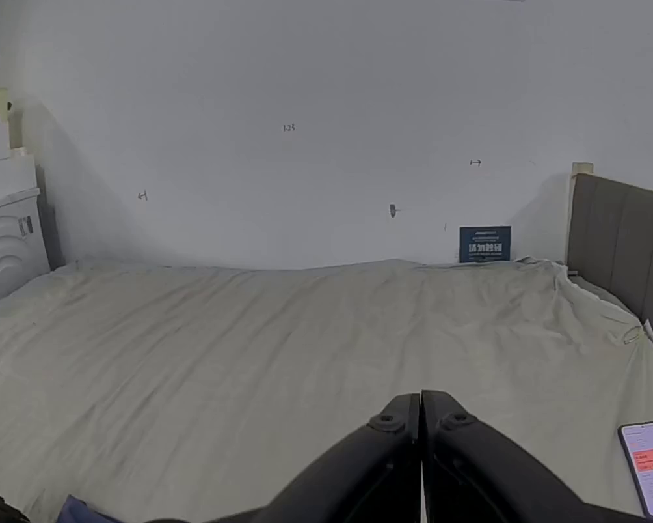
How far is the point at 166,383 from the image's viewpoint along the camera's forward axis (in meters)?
0.655

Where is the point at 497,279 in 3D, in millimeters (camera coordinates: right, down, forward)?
(470, 56, 944)

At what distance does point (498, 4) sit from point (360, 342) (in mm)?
1088

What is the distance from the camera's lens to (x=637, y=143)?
0.908 m

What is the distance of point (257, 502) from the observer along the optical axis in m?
0.413

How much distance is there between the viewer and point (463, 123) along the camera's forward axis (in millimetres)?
1046

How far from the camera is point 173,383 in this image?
65.7cm

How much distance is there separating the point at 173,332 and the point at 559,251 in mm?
1208

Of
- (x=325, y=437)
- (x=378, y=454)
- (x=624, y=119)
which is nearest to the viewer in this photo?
(x=378, y=454)

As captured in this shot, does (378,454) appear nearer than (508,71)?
Yes

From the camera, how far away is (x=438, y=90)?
103.0 centimetres

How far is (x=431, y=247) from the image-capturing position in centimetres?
119.2

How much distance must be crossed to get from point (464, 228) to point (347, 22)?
30.74 inches

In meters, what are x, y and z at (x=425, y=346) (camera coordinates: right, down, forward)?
(0.187, 0.168, 0.696)

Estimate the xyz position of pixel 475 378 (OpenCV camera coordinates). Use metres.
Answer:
(0.245, 0.205, 0.575)

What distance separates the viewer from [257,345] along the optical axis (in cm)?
77.8

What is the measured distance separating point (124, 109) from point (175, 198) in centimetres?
42.8

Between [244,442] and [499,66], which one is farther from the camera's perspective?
[499,66]

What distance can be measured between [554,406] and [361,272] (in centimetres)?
74.8

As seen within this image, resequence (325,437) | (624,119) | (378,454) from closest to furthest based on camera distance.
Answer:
(378,454) < (325,437) < (624,119)

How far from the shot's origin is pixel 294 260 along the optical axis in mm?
1306

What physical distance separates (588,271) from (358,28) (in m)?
1.015

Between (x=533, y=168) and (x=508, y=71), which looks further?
(x=533, y=168)
